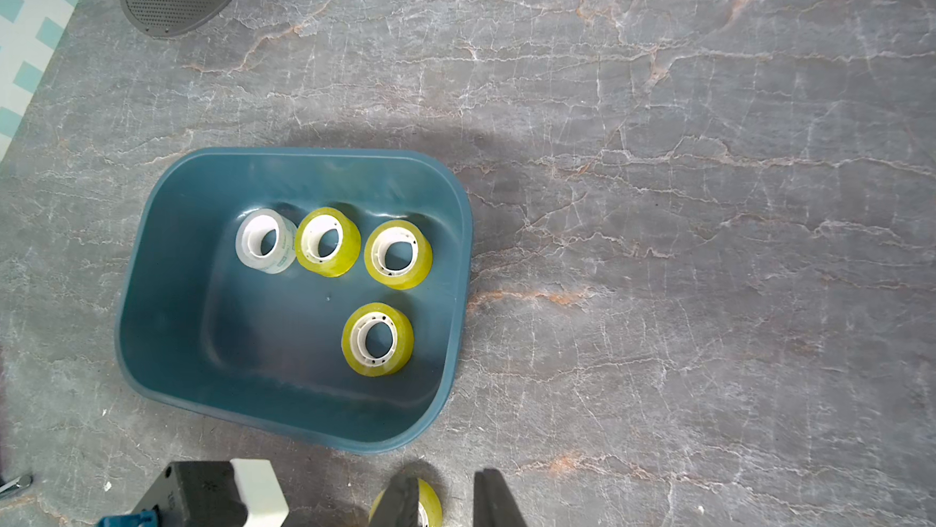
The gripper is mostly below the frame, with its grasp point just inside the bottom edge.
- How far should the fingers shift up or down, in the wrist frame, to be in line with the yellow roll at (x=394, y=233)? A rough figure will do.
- 0.01m up
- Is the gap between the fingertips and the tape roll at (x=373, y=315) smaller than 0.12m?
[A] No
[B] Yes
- [A] No
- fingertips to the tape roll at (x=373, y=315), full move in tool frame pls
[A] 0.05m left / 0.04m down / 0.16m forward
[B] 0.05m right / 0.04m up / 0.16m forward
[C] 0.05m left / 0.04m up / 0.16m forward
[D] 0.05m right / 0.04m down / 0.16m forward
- [A] 0.05m left / 0.04m down / 0.16m forward
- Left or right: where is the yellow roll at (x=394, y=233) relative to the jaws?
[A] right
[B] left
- [B] left
